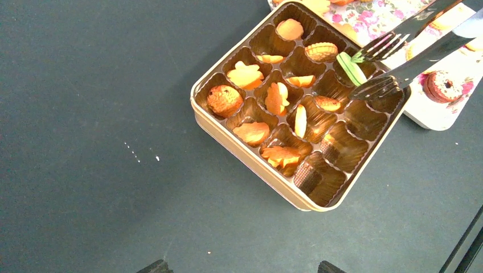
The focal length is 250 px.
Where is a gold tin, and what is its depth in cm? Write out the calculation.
Pixel: (346, 133)
Opposite edges: (233, 46), (368, 161)
Apparent size = sqrt((368 - 233)^2 + (161 - 46)^2) = 177 px
Actual size ≈ 17.9 cm
Depth = focal length * actual size / apparent size = 250 * 17.9 / 177 = 25.3 cm
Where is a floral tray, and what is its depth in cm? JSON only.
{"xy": [373, 17], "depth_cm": 35.7}
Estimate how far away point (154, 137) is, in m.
0.28
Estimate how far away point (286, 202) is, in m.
0.28
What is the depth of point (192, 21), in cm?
33.3
